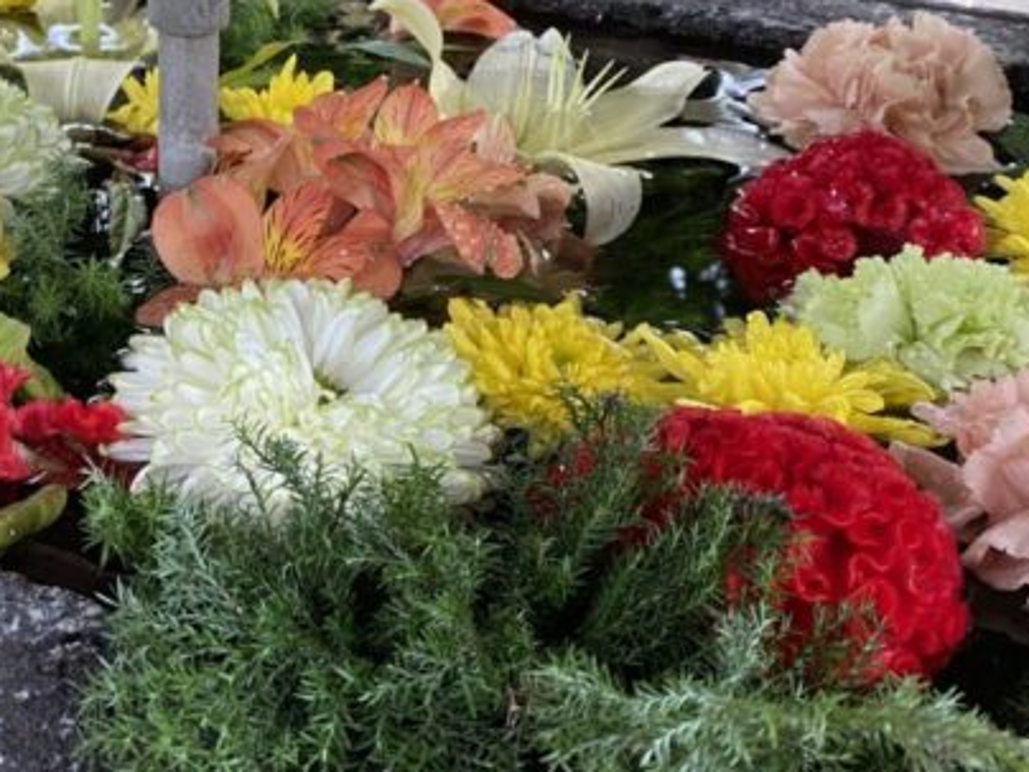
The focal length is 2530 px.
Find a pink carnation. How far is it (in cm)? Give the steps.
Location: (892, 90)
Opposite edges: (770, 77), (1012, 100)
Size in pixels = sqrt((1012 - 770)**2 + (100 - 77)**2) = 243 px
Physical size ~ 7.0 cm
Distance from the camera = focal length * physical size / size in pixels = 2530 * 7.0 / 243 = 72.9 cm
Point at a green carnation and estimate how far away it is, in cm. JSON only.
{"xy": [938, 319], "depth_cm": 61.5}
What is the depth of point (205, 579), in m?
0.51
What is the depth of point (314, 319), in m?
0.58
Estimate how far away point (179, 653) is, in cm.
50.8
